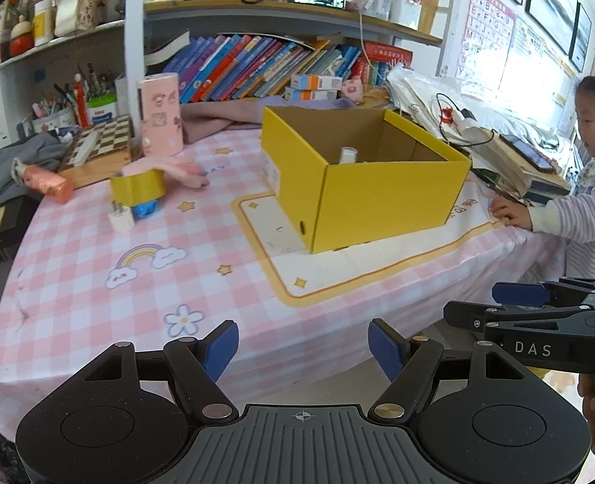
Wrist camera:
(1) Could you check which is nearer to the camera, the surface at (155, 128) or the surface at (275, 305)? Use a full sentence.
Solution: Between the surface at (275, 305) and the surface at (155, 128), the nearer to the camera turns out to be the surface at (275, 305).
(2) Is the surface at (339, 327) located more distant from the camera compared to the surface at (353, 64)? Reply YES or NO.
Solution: NO
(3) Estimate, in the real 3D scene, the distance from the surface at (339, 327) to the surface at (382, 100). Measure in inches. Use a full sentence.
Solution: Measured point to point, the surface at (339, 327) and the surface at (382, 100) are 29.0 inches apart.
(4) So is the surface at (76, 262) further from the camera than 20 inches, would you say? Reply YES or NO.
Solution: NO
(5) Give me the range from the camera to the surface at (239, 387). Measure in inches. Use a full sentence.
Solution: The surface at (239, 387) sits 11.3 inches from the camera.
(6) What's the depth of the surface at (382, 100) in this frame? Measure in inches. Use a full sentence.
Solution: From where the picture was taken, the surface at (382, 100) is about 30.8 inches away.
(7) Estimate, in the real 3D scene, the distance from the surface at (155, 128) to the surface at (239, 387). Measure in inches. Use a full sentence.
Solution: The direct distance between the surface at (155, 128) and the surface at (239, 387) works out to 18.2 inches.
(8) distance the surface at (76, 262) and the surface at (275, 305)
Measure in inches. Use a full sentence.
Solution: The straight-line distance between the surface at (76, 262) and the surface at (275, 305) is 10.3 inches.
